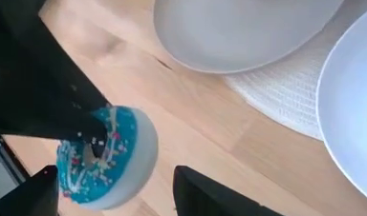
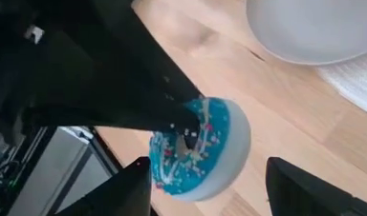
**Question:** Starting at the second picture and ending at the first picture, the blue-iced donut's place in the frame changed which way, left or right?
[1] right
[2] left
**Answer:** 2

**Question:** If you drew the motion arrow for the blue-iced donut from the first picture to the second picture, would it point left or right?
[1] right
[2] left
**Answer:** 1

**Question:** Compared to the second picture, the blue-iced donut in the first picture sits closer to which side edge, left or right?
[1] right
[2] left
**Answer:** 2

